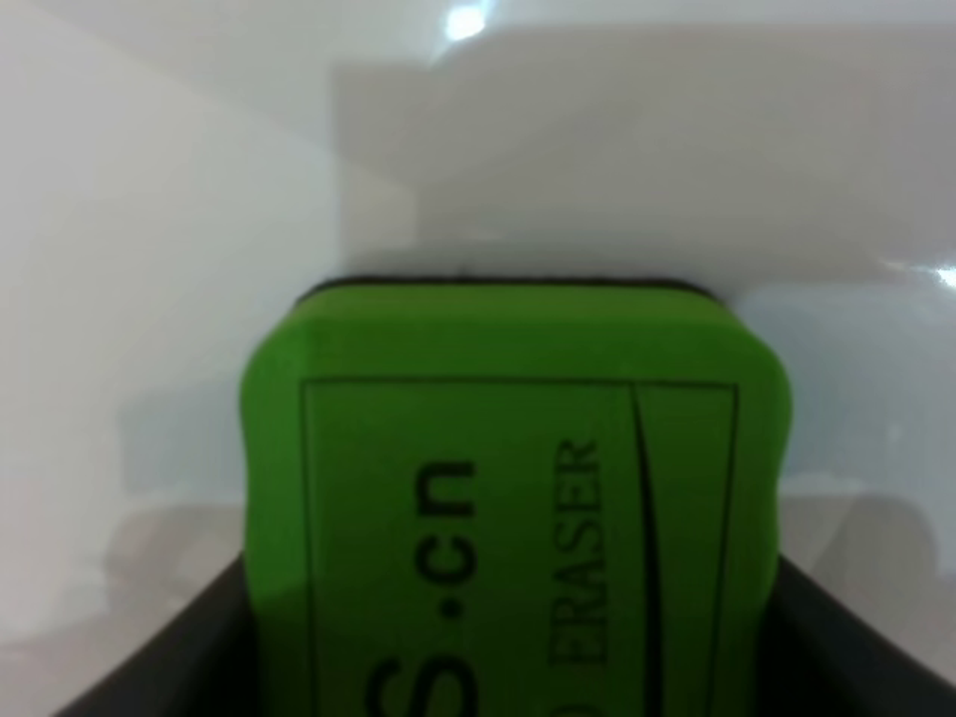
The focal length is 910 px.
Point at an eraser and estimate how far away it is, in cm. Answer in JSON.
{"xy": [516, 495], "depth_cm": 9.5}
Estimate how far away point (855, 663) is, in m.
0.087
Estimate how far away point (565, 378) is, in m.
0.093
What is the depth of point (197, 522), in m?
0.128
